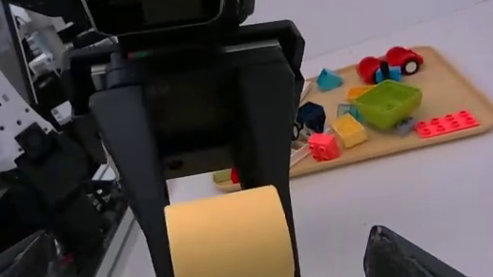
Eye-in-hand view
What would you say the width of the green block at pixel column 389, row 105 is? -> The real-world width of the green block at pixel column 389, row 105 is close to 8 cm.
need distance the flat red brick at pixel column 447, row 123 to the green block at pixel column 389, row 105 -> The actual distance between the flat red brick at pixel column 447, row 123 and the green block at pixel column 389, row 105 is close to 7 cm.
